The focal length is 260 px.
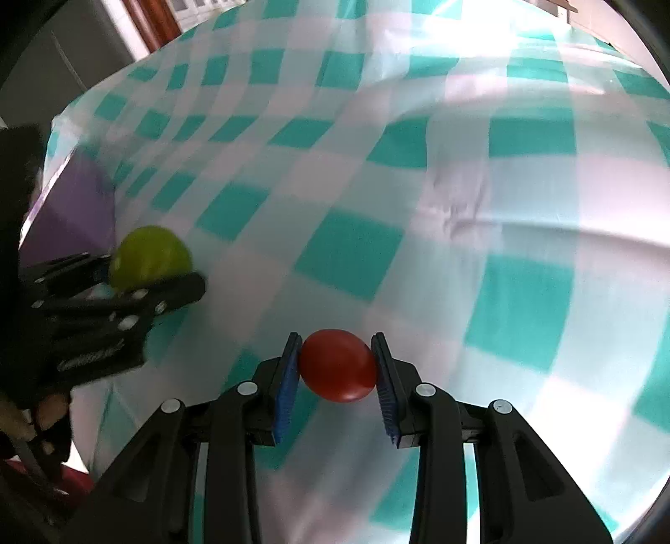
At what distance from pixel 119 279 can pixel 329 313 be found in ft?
0.41

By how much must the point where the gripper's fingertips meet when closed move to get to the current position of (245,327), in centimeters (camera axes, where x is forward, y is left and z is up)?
(2.5, 5.9, 0.6)

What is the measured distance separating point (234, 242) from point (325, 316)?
96mm

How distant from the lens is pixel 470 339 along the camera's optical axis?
5.02 inches

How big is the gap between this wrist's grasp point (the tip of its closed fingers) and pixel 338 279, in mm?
47

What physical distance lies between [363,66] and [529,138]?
0.719 feet

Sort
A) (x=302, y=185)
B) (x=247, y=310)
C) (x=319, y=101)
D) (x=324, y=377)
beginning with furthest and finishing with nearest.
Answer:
(x=319, y=101), (x=302, y=185), (x=247, y=310), (x=324, y=377)

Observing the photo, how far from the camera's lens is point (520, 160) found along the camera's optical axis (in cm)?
12.3

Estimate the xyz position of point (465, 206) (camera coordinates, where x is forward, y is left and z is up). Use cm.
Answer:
(16.1, -9.0, 5.1)

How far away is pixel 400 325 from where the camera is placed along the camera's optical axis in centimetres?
13.9

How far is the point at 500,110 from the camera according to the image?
5.98 inches

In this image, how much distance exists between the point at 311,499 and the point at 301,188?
219 mm

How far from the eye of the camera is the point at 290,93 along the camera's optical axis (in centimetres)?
26.7

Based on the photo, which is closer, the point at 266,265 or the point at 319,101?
the point at 266,265

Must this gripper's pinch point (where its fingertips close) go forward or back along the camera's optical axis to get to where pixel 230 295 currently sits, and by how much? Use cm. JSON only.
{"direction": "forward", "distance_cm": 3.7}

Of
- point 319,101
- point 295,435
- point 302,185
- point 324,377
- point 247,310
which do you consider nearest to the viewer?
point 324,377

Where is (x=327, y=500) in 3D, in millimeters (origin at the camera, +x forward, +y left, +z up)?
(100, 5, -118)

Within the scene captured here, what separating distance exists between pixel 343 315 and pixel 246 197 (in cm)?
13.8

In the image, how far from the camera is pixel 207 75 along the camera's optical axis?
28.7 centimetres

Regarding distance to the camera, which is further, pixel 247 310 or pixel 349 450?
pixel 247 310

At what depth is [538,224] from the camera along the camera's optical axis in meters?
0.12

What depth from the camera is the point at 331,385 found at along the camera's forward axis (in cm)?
9.7

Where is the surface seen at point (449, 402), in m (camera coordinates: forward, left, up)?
(0.066, -0.034, -0.037)

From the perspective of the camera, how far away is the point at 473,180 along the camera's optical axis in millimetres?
156

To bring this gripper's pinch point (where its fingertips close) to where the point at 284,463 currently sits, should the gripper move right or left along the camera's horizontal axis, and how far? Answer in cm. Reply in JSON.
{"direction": "left", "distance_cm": 3.0}

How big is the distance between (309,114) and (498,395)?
315 millimetres

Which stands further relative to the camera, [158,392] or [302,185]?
[302,185]
